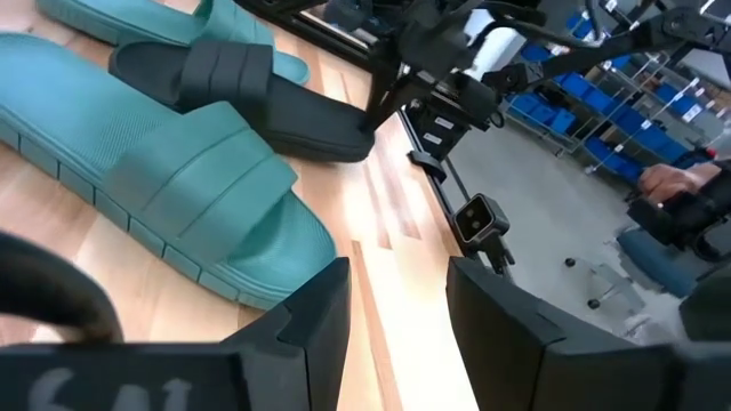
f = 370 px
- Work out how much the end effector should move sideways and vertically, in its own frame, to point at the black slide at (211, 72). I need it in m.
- 0.138 m to the left; 0.058 m up
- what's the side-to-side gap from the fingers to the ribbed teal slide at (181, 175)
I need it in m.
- 0.110 m to the left
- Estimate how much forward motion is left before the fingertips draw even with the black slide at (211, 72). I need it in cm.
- roughly 21.9 cm
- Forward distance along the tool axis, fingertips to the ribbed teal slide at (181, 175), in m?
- roughly 0.093 m
